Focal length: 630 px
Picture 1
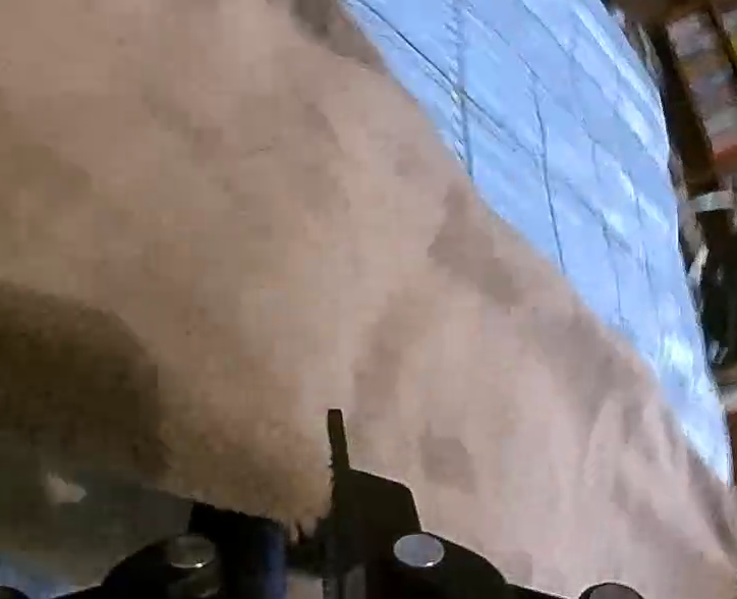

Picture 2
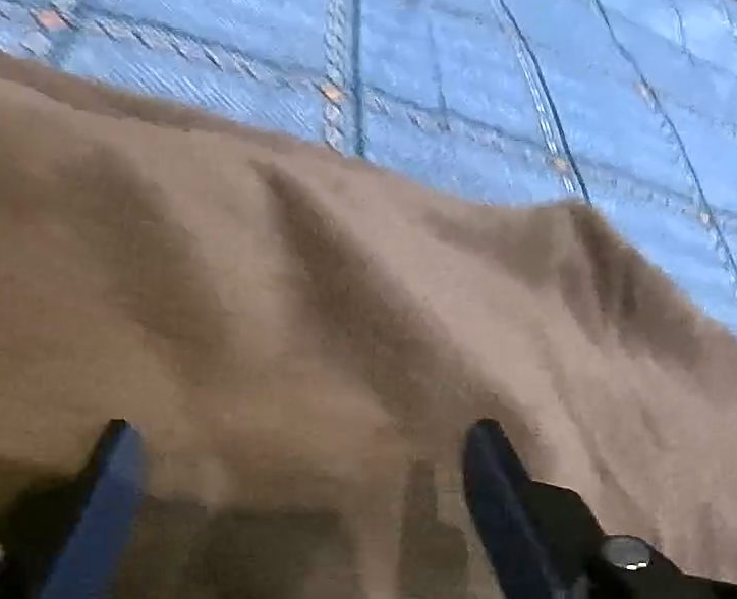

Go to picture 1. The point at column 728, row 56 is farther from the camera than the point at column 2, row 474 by 2.122 m.
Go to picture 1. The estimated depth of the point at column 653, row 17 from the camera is 2.427 m.
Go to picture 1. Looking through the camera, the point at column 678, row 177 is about 2.259 m away.
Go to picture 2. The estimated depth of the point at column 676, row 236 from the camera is 0.332 m.
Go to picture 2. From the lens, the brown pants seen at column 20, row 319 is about 0.115 m away.
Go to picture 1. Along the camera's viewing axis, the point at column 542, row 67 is 0.602 m out.
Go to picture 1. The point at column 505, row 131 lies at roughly 0.469 m from the camera.
